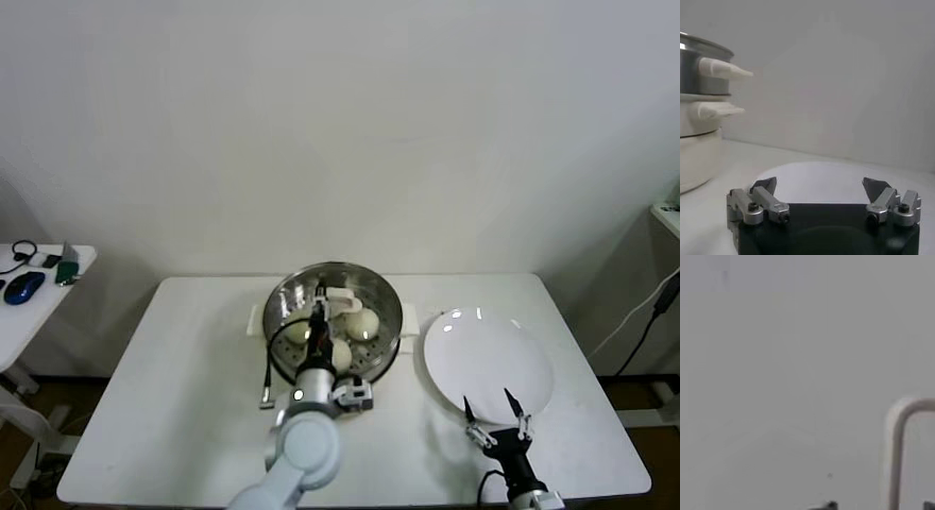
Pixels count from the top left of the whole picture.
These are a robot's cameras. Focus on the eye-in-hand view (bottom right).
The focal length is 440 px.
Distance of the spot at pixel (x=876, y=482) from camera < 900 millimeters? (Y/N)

Y

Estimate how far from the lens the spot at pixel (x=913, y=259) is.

Approximately 50.9 centimeters

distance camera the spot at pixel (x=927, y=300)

Approximately 50.7 centimeters

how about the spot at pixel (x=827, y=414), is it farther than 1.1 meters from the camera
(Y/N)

N

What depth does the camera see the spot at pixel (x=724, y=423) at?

Approximately 52.9 centimeters

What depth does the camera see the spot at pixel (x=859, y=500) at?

Approximately 51.4 centimeters

